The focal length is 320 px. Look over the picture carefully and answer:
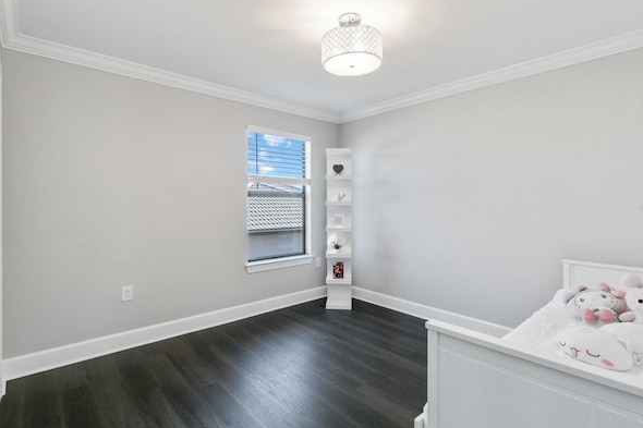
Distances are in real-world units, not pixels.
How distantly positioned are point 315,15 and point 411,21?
2.01ft

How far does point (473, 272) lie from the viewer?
3.06 metres

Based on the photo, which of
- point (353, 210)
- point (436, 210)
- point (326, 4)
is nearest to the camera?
point (326, 4)

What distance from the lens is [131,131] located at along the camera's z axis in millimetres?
2773

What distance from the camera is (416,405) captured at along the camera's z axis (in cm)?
198

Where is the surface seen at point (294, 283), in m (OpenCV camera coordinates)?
(-0.32, 0.85, 3.95)

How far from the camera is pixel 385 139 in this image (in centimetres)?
377

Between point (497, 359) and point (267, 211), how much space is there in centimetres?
299

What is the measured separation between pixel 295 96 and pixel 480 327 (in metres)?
2.99

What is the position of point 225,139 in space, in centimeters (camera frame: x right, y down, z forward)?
(-99, -77, 334)

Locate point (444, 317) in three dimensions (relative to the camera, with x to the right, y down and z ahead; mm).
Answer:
(1259, 1057, 3279)

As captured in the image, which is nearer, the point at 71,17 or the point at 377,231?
the point at 71,17

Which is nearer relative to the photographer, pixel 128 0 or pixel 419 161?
pixel 128 0

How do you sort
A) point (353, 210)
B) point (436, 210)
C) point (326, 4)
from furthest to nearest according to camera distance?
point (353, 210), point (436, 210), point (326, 4)

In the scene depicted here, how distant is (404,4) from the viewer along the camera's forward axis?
186 cm

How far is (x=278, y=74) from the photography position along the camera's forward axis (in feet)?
9.58

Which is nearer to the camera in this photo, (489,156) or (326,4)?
(326,4)

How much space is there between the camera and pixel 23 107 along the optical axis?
233 centimetres

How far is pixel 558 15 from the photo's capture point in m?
1.95

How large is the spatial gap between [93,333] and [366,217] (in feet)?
9.54

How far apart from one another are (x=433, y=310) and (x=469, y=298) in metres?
0.42

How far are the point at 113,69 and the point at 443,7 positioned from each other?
8.30 ft

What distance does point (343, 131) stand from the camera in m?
4.29
